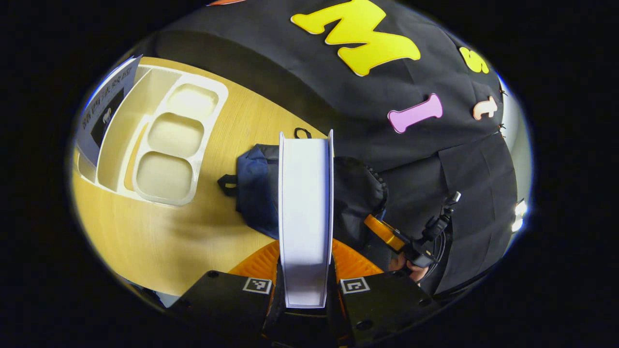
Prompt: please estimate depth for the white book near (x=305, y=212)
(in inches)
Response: 4.3 in.

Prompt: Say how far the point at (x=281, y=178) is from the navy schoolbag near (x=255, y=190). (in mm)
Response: About 290 mm apart.

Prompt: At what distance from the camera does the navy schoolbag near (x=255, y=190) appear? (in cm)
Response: Estimated at 37.5 cm.

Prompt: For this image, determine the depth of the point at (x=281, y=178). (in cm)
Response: Close to 11.3 cm.

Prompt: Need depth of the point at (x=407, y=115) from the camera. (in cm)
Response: That's 49.9 cm.

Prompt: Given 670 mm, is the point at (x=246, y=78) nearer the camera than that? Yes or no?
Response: yes

